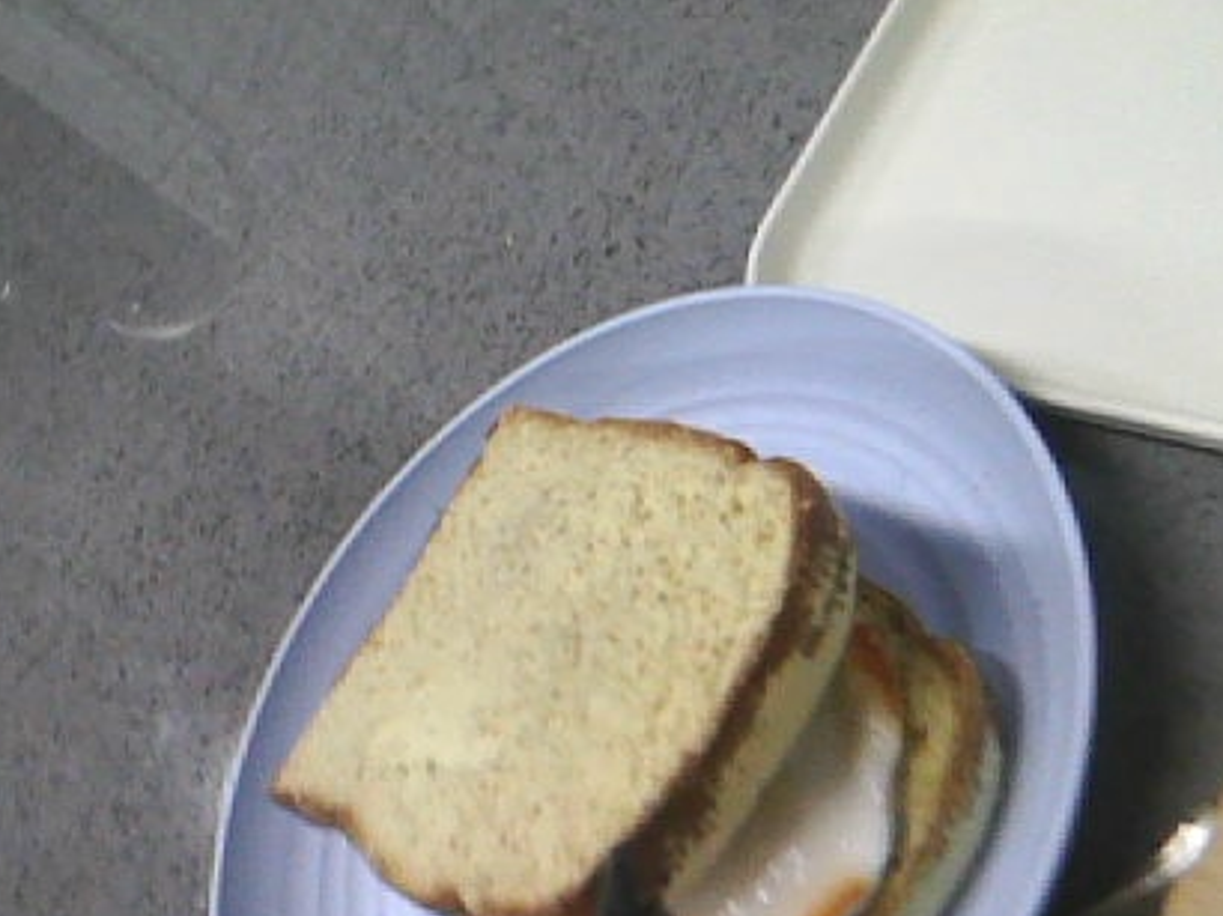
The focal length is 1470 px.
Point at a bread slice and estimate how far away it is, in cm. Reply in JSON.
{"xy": [610, 645], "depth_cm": 26.9}
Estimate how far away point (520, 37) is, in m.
0.49
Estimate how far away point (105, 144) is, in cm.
66.9
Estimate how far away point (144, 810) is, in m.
0.43
